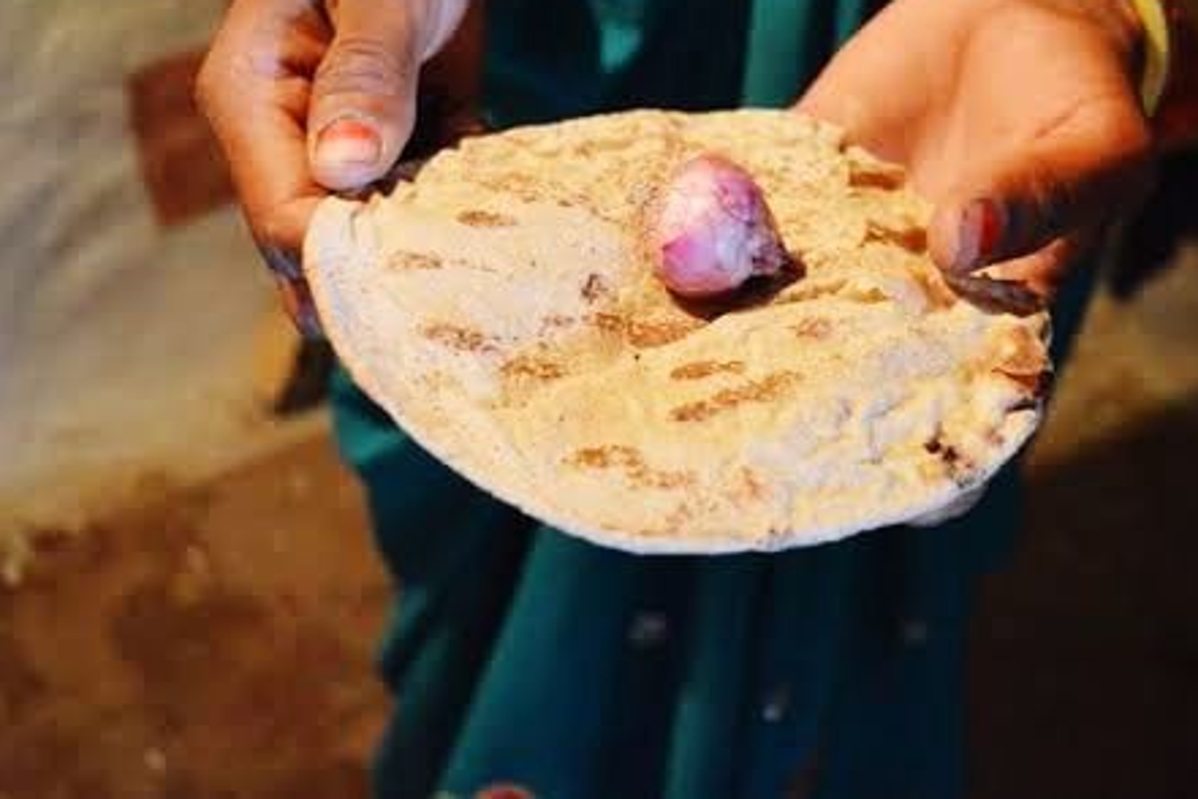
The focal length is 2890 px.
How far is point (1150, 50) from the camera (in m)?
0.845
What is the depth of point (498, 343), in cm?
78.1
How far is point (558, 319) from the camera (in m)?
0.791
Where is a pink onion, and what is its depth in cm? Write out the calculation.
Pixel: (713, 229)
Edges: (694, 158), (729, 292)
Apparent size = √((729 - 694)² + (292 - 158)²) = 138 px
Real size ≈ 3.7 cm
Depth = focal length · real size / apparent size = 2890 · 3.7 / 138 = 77.5 cm
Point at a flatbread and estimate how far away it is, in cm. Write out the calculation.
Pixel: (658, 373)
Edges: (311, 270), (1039, 406)
Apparent size = √((1039 - 311)² + (406 - 270)²) = 741 px
Real size ≈ 19.9 cm
Depth = focal length · real size / apparent size = 2890 · 19.9 / 741 = 77.6 cm
